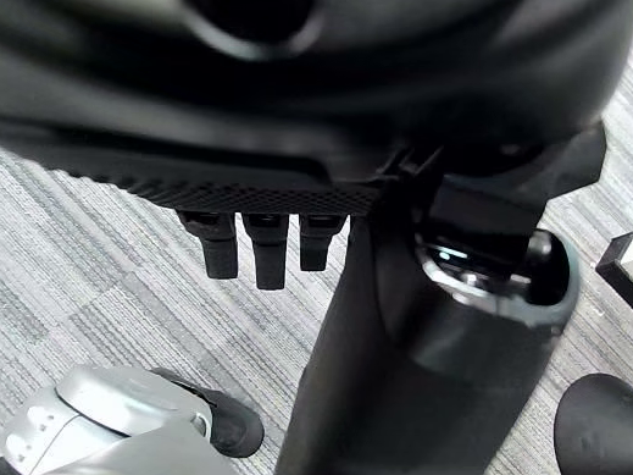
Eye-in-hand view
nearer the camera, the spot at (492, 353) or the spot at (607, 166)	the spot at (492, 353)
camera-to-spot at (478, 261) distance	0.061 meters
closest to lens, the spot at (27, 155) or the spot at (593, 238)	the spot at (27, 155)
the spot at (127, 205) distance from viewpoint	0.604 meters
